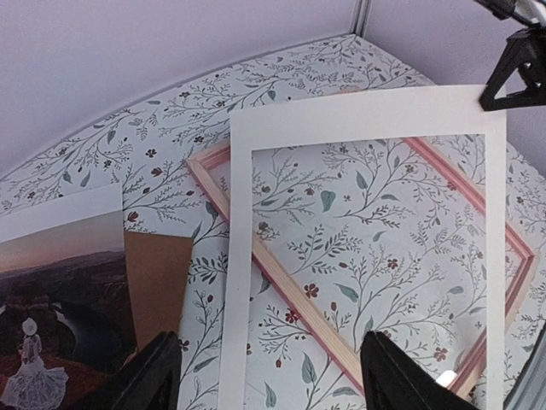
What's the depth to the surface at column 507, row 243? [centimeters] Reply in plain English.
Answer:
The surface at column 507, row 243 sits 33.3 cm from the camera.
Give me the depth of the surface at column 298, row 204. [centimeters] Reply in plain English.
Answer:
From the viewpoint of this photo, the surface at column 298, row 204 is 35.9 cm away.
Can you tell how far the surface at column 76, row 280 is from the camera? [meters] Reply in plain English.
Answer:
In this image, the depth of the surface at column 76, row 280 is roughly 0.283 m.
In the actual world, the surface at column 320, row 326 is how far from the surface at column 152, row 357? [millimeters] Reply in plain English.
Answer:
Going straight from the surface at column 320, row 326 to the surface at column 152, row 357 covers 217 mm.
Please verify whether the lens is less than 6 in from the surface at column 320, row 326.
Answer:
No
